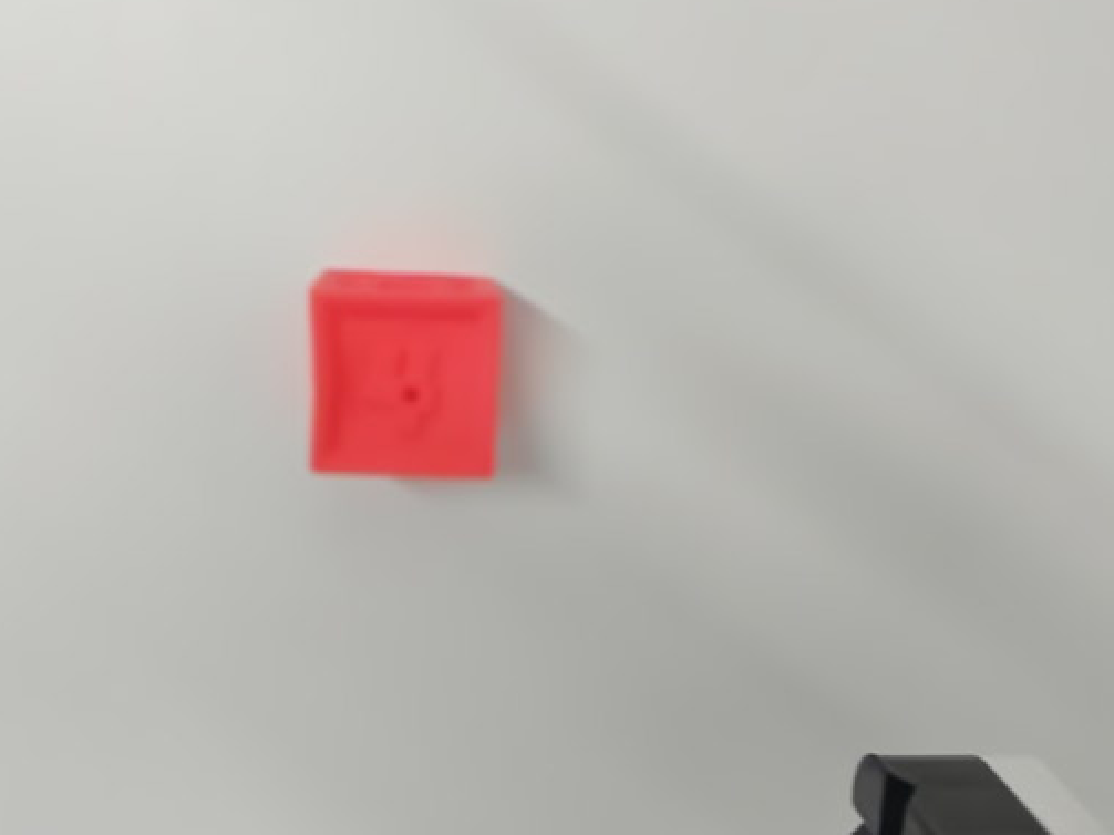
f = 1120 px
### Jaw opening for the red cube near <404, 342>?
approximately 5.2 centimeters

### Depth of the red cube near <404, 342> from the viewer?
approximately 31.5 centimeters

